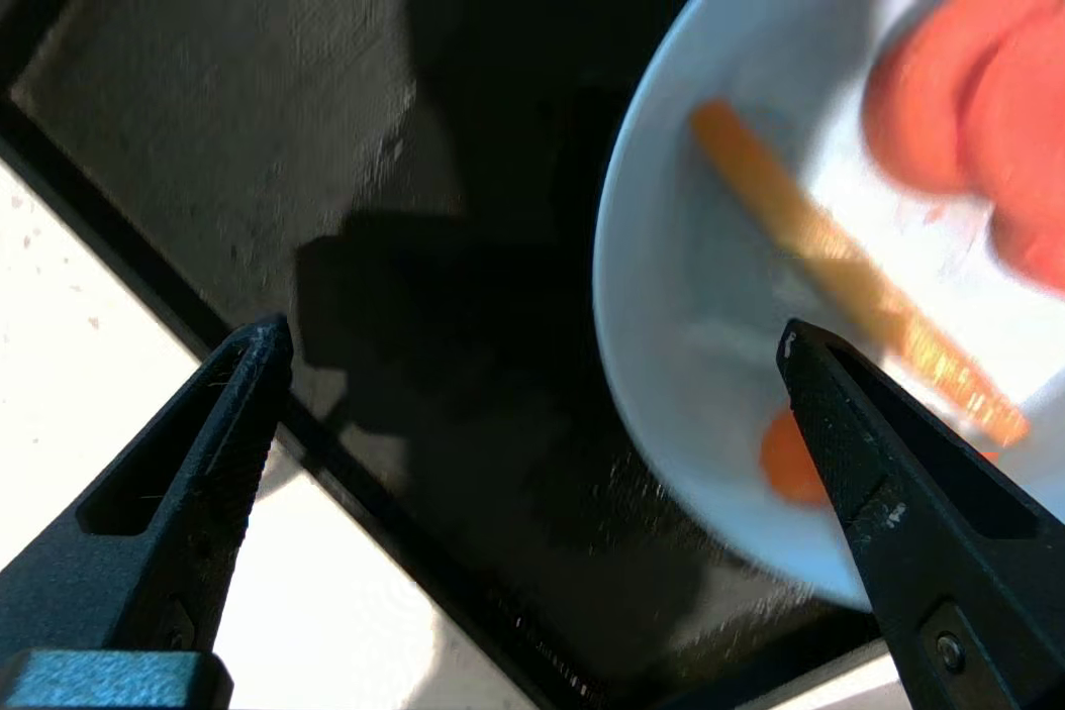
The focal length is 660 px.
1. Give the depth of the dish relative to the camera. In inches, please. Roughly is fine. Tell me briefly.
Close to 6 inches.
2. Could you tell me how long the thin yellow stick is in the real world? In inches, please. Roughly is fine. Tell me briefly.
Roughly 4 inches at its longest.
